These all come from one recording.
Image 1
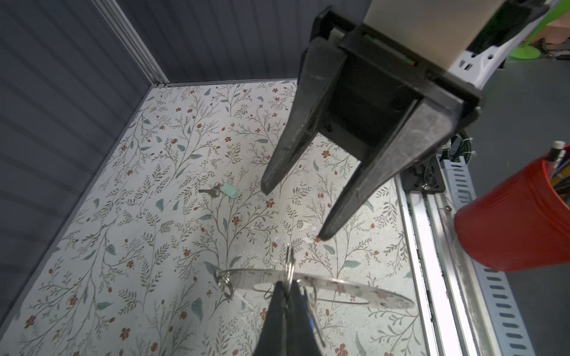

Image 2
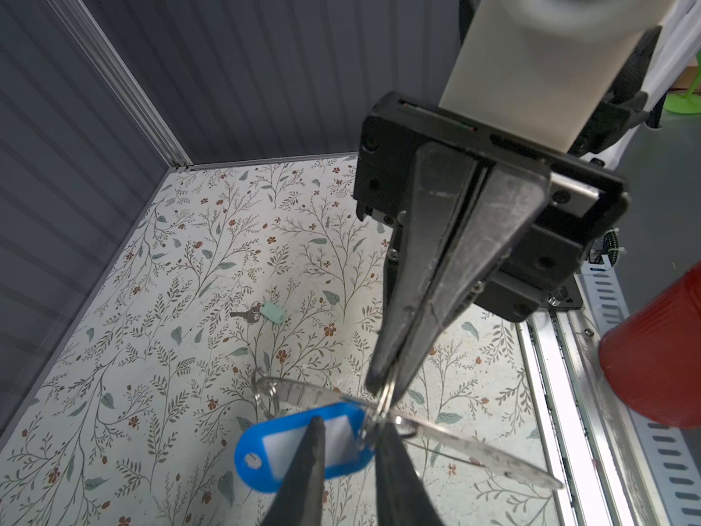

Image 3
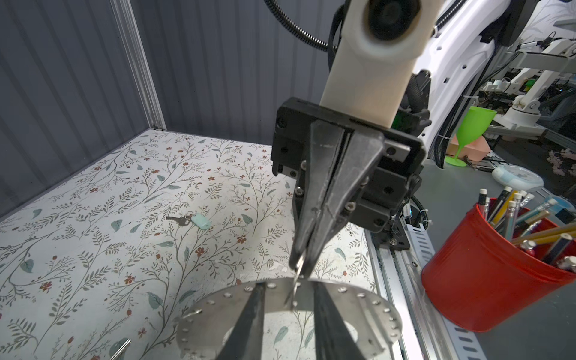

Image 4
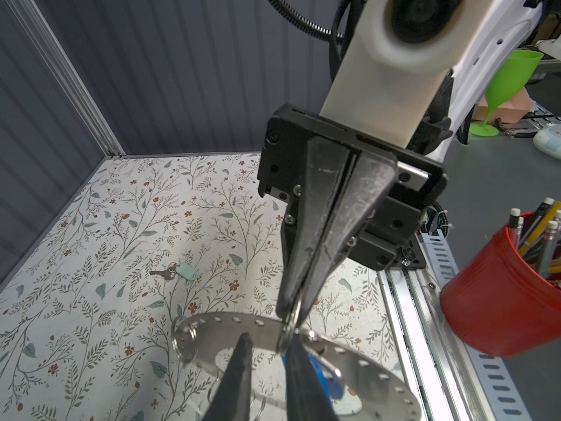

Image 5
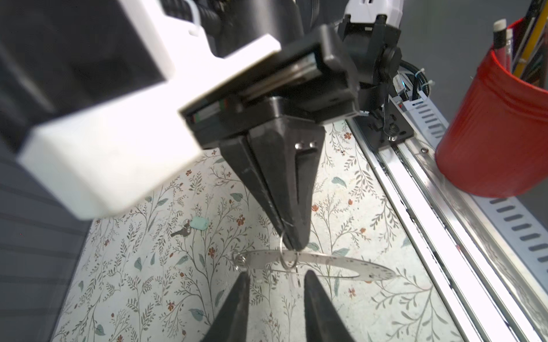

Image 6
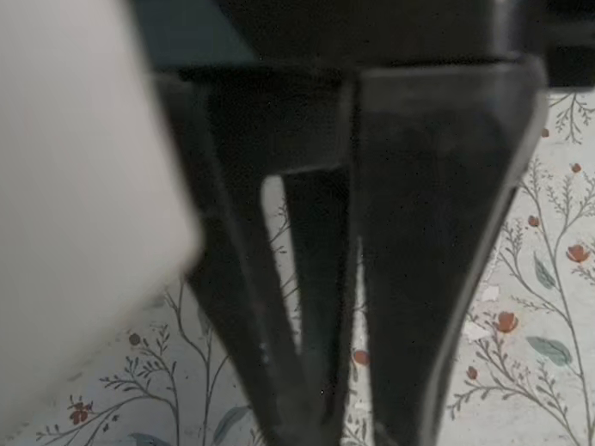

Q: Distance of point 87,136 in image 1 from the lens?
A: ~51.9 centimeters.
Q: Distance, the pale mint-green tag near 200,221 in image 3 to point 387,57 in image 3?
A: ~41.7 centimeters.
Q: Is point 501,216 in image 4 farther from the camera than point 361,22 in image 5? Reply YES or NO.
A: YES.
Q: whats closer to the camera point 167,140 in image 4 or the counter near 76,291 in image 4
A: The counter near 76,291 in image 4.
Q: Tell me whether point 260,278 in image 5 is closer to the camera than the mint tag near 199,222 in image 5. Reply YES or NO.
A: YES.
